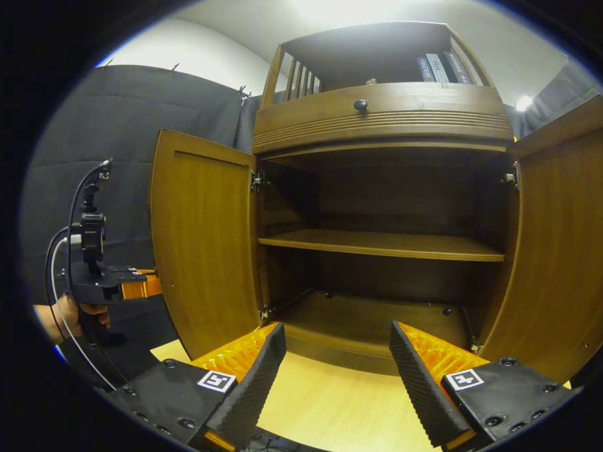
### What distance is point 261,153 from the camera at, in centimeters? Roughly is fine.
51cm or so.

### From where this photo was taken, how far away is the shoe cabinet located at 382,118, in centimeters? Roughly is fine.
Roughly 34cm from the viewpoint.

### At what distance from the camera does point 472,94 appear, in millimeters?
Estimated at 231mm.

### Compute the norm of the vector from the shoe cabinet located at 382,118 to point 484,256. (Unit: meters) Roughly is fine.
0.34m

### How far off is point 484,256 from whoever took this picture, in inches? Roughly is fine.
About 10in.

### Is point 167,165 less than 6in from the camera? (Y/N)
N

